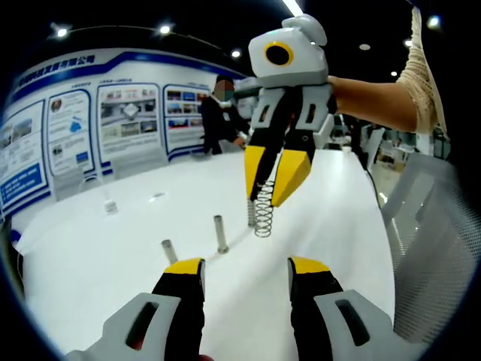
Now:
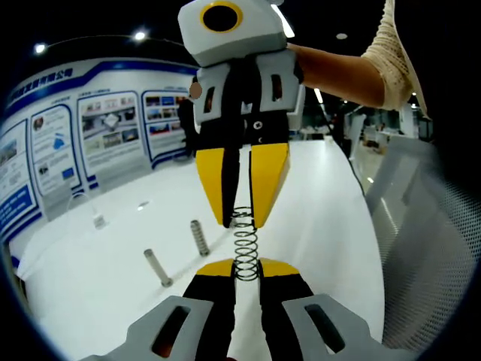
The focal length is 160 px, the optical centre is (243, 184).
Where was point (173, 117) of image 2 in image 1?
[193, 113]
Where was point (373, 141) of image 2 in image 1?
[388, 156]
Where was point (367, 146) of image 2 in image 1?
[383, 161]
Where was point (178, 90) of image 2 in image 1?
[200, 87]
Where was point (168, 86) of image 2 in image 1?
[190, 82]
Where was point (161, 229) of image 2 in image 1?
[176, 222]
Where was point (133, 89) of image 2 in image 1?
[155, 81]
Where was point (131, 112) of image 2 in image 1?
[151, 104]
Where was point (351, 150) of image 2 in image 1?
[367, 163]
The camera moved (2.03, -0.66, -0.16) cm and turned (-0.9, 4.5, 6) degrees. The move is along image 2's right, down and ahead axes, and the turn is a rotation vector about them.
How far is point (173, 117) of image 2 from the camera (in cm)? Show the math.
Same point in image 1: (193, 113)
Lens distortion: too large to triangulate
Depth by eye ≈ 218.7 cm
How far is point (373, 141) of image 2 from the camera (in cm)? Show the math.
Same point in image 1: (388, 156)
Lens distortion: too large to triangulate
Depth by eye ≈ 306.8 cm
